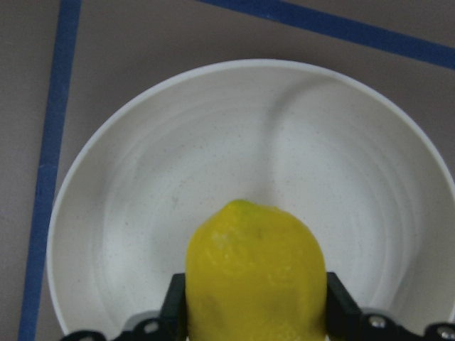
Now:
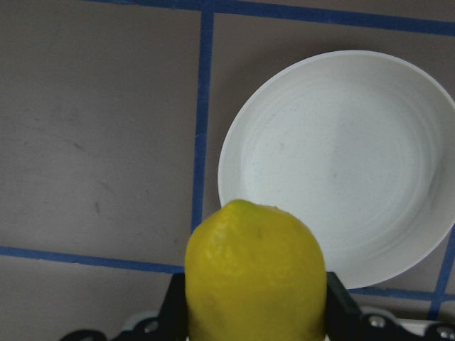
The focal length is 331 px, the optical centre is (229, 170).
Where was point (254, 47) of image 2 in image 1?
[145, 38]
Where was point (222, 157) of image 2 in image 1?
[57, 210]
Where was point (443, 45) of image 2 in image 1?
[435, 81]
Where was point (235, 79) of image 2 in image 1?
[111, 84]
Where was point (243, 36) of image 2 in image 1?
[129, 18]
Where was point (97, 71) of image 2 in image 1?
out of view
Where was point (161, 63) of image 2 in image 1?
out of view
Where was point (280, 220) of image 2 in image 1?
moved
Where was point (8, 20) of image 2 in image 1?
out of view
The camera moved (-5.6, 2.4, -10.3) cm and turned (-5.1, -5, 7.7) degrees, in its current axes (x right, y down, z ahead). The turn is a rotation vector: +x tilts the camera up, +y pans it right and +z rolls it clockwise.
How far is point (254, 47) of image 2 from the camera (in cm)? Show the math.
Same point in image 1: (145, 38)
Lens distortion: small
Without the rotation = (145, 38) rotated by (5.1, 5, -7.7) degrees = (153, 17)
Shift in x = 153 − 254 = -101 px
Pixels from centre = 153 − 229 = -76 px
Depth = (focal length × move right − pixels from centre × move ahead) / shift = (331 × (-5.6) − (-76) × (-10.3)) / (-101) = (-1853.6 − 782.8) / (-101) = -2636.4 / (-101) = 26.1 cm
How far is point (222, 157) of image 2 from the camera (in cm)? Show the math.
Same point in image 1: (57, 210)
Lens distortion: small
Without the rotation = (57, 210) rotated by (5.1, 5, -7.7) degrees = (98, 199)
Shift in x = 98 − 222 = -124 px
Pixels from centre = 98 − 229 = -131 px
Depth = (focal length × move right − pixels from centre × move ahead) / shift = (331 × (-5.6) − (-131) × (-10.3)) / (-124) = (-1853.6 − 1349.3) / (-124) = -3202.9 / (-124) = 25.8 cm
